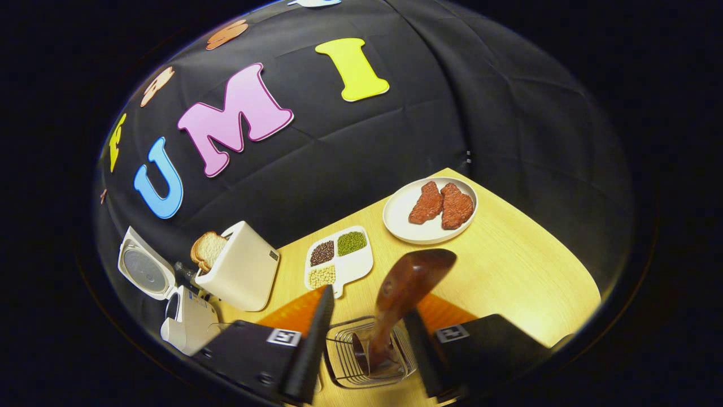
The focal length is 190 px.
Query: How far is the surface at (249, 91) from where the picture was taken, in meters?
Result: Approx. 0.35 metres.
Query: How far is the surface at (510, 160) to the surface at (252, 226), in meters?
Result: Approx. 1.02 metres.
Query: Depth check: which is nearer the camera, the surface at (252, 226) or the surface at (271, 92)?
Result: The surface at (271, 92).
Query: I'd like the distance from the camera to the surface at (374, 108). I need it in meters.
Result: Approx. 0.49 metres.
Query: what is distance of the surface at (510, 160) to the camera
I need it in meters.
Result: Approx. 0.51 metres.
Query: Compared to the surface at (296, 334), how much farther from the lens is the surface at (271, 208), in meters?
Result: Approx. 0.49 metres.
